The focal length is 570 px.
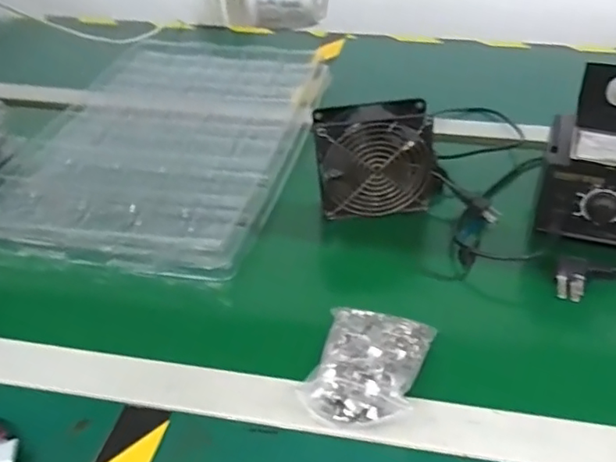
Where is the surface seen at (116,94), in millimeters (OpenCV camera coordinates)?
(-279, -201, 853)

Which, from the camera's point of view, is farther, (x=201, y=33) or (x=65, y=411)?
(x=201, y=33)

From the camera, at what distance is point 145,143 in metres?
0.745

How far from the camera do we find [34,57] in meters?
1.163

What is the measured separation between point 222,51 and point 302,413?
0.702 meters

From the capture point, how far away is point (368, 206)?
61.8 centimetres

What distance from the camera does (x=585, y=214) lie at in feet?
1.793

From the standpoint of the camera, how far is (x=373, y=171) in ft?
1.939

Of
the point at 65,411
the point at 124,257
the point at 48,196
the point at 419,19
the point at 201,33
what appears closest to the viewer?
the point at 65,411

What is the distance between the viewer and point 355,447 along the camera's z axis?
40.8 cm

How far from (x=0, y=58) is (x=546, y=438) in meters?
1.151

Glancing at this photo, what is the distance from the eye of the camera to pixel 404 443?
40.4 cm

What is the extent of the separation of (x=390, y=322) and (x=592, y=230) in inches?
9.87

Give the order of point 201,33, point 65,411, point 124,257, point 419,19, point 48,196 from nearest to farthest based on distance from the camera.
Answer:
point 65,411 → point 124,257 → point 48,196 → point 201,33 → point 419,19

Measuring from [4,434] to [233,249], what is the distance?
240 millimetres

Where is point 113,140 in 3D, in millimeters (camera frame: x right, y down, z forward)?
(-254, -120, 765)

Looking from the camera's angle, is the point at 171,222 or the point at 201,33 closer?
the point at 171,222

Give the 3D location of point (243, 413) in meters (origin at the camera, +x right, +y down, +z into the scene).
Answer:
(-0.047, 0.136, 0.431)

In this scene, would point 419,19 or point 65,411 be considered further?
point 419,19

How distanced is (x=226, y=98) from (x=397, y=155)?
1.148ft

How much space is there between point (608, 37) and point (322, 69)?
1347mm

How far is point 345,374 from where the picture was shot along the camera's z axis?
441mm

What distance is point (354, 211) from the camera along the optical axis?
2.040 feet
